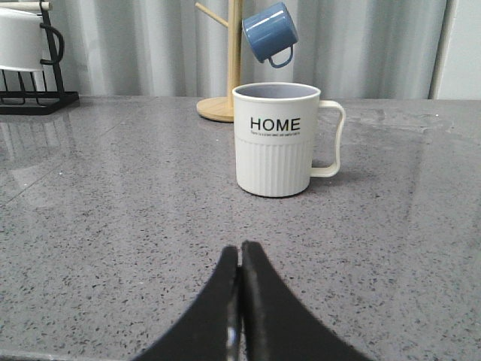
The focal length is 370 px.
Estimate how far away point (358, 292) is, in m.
0.229
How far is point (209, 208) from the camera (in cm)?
32.8
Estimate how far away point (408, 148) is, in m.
0.471
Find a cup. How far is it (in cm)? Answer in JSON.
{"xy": [277, 138], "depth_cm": 31.9}
